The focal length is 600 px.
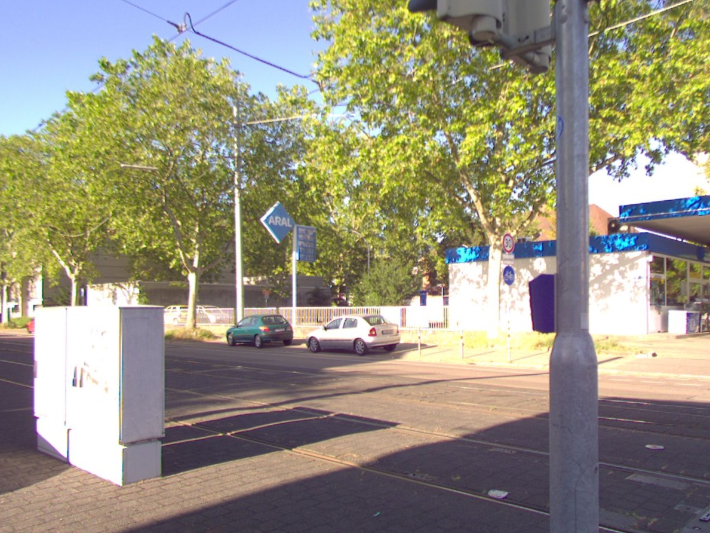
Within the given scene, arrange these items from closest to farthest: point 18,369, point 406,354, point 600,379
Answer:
point 600,379, point 18,369, point 406,354

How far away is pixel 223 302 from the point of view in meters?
51.6

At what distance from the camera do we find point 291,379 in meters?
12.1

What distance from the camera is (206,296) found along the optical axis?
1997 inches

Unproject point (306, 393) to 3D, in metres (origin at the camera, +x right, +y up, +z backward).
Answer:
(-0.77, -2.04, -9.85)

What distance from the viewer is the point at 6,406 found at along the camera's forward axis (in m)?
9.33

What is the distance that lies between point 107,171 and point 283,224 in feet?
27.9

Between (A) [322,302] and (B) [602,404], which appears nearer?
(B) [602,404]

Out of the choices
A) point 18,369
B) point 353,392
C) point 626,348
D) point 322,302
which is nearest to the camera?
point 353,392

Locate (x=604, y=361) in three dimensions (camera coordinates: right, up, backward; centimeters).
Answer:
(713, -262, -1625)

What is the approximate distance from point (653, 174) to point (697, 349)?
606 cm

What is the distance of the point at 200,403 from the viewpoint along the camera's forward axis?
9276mm

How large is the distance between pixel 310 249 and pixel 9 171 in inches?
896

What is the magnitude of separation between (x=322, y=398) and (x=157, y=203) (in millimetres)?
30808

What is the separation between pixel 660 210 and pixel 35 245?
47.5 meters

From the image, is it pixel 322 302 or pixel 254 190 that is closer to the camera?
pixel 254 190

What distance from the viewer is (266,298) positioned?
170 feet

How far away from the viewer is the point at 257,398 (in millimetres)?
9392

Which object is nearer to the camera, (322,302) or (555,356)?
(555,356)

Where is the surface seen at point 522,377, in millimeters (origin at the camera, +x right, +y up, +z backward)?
(3690, -2381, -12679)

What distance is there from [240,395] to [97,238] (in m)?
33.9

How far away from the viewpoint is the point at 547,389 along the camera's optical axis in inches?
386

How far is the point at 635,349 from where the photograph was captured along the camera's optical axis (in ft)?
58.6
